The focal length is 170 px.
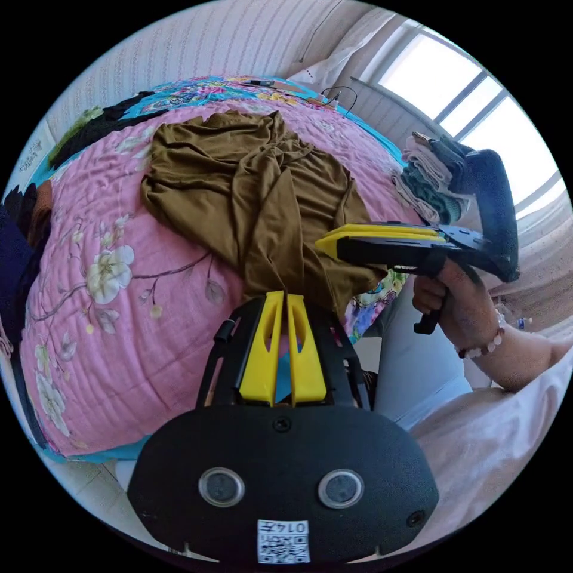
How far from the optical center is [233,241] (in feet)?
0.781

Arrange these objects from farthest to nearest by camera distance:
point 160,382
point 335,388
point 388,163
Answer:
point 388,163
point 160,382
point 335,388

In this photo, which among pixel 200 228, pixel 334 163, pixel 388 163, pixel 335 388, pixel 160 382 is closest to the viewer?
pixel 335 388

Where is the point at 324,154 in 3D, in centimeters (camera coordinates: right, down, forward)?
(10.2, -38.3, 36.6)

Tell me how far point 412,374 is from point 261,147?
2.021 ft

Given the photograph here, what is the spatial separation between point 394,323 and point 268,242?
36.9cm

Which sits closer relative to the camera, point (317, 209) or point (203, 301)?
point (203, 301)

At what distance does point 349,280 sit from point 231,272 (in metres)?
0.195

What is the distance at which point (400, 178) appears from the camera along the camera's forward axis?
48.7cm

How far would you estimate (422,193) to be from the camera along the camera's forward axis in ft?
1.467

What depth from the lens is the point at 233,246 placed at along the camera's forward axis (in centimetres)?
23.6

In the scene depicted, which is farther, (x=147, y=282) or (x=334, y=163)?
(x=334, y=163)

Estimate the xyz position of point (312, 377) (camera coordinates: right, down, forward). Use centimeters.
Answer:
(1.1, 3.7, 6.8)

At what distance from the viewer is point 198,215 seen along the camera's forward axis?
22.8 cm

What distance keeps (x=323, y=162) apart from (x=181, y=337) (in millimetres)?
494

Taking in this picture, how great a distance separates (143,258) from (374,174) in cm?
69.1

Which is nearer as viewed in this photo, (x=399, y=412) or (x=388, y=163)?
(x=399, y=412)

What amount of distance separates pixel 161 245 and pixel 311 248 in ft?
0.775

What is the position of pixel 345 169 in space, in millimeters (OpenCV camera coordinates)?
(151, -327, 362)

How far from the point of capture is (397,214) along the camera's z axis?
416 mm

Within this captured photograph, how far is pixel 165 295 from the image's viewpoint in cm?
19.6

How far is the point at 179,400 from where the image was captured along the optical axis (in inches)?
6.89

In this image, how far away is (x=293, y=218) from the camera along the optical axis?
0.266m
